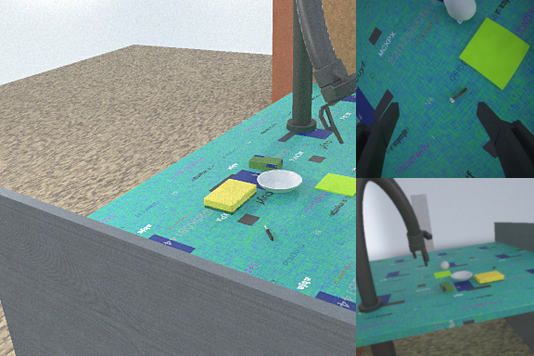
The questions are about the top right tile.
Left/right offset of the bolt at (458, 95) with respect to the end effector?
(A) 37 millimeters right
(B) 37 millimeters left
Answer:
A
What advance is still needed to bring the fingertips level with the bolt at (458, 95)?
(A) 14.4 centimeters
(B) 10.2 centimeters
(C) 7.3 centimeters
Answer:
C
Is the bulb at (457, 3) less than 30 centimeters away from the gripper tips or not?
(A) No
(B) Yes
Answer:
B
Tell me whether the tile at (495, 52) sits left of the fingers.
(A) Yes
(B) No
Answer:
B
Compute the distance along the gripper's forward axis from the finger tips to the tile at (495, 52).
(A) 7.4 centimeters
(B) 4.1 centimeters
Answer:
A
